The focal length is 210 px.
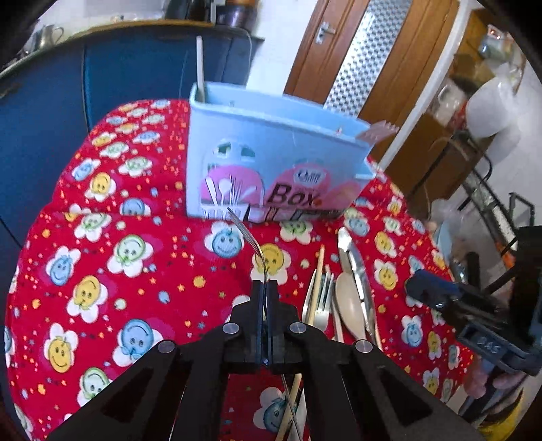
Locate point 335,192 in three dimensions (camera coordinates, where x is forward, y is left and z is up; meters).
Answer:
(0.202, -0.070, 0.040)

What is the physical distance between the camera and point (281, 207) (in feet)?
0.66

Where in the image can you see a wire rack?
[491,204]

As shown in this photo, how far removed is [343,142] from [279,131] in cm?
5.4

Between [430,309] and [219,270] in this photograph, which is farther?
[430,309]

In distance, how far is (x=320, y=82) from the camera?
3.726ft

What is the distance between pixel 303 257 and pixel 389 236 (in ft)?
0.48

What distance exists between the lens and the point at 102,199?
176 millimetres

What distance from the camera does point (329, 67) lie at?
1.03 metres

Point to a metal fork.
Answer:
(252,243)

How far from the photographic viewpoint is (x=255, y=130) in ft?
0.42

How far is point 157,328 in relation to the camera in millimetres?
122

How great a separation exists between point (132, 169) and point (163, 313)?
17.1cm

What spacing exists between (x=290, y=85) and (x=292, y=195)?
4.723ft

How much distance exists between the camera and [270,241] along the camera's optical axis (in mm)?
196

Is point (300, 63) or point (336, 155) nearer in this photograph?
point (336, 155)

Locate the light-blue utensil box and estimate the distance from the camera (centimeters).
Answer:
(271, 163), 15.3 centimeters

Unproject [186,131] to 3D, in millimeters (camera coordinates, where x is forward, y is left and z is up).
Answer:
(280, 125, 157)

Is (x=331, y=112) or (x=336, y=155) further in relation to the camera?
(x=331, y=112)

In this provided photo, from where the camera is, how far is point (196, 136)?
0.419 feet
